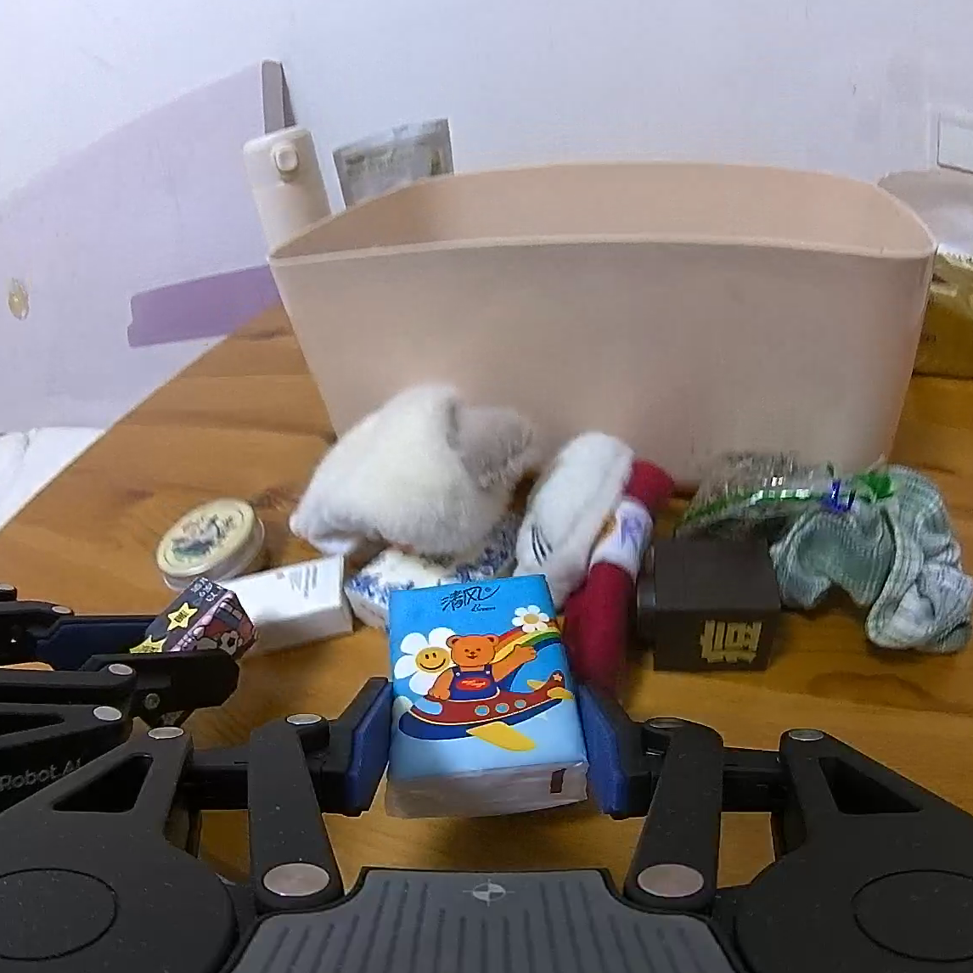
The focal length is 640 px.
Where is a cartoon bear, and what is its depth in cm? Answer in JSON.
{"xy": [476, 677], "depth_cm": 14.0}
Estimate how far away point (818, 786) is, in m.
0.073
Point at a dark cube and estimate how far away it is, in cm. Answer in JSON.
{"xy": [707, 612], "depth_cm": 18.6}
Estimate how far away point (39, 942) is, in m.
0.039
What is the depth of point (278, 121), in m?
0.673
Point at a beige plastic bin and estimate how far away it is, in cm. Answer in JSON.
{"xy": [688, 310], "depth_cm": 20.2}
